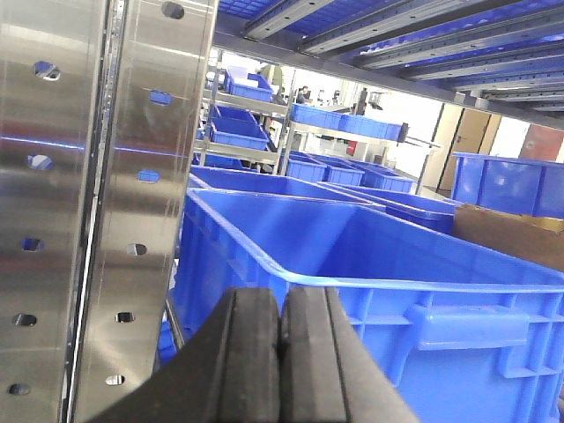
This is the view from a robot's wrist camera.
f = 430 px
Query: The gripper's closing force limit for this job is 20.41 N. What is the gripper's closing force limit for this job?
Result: The closing force limit is 20.41 N.
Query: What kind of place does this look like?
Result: A storage area with metal racks
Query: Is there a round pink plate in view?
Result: No, there is no round pink plate in view.
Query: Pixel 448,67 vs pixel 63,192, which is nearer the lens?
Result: pixel 63,192
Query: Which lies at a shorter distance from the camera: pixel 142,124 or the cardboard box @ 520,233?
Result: pixel 142,124
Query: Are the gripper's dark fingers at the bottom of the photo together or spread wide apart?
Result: Close together
